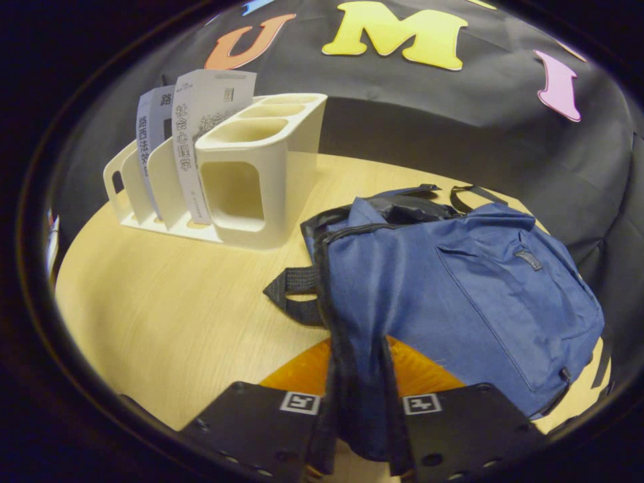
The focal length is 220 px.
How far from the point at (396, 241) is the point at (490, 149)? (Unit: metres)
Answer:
0.506 m
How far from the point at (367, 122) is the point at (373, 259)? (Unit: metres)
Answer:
0.480 m
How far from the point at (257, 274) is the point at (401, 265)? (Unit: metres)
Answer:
0.164 m
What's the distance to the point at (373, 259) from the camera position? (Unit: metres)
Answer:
0.216 m
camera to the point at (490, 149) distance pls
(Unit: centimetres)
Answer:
42.6 cm
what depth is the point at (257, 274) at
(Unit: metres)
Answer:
0.255 m
